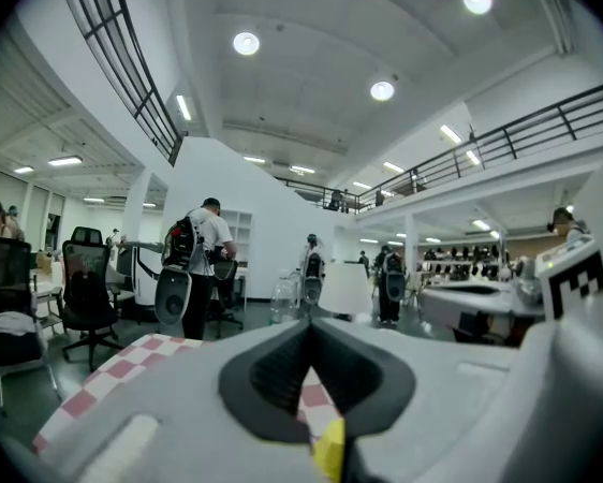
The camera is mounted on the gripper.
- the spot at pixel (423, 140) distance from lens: 377.1 cm
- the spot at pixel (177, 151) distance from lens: 272.2 cm
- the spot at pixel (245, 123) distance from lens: 463.6 cm
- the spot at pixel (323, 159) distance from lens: 622.5 cm
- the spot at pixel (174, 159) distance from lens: 268.5 cm
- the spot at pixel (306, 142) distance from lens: 531.9 cm
